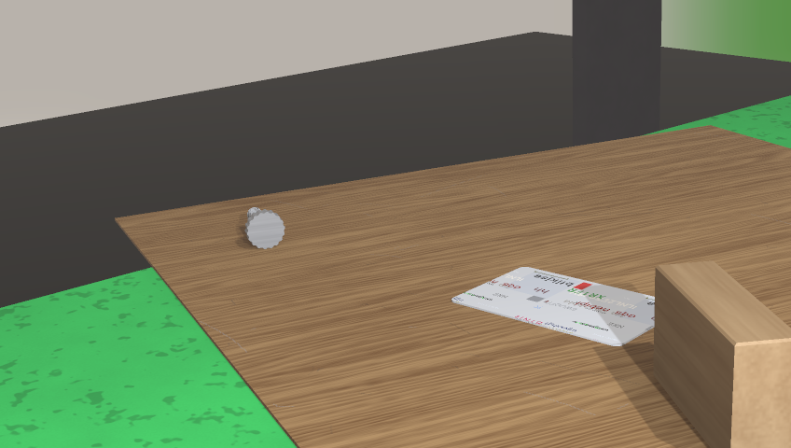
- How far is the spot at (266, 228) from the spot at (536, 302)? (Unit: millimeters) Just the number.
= 155
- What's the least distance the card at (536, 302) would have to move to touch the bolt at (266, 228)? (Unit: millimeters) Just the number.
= 116
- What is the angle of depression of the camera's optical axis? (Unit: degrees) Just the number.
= 17
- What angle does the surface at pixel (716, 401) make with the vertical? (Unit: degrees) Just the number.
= 0
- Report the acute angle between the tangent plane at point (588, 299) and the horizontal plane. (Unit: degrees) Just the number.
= 0
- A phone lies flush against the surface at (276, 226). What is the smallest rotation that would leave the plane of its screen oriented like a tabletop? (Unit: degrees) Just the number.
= 90
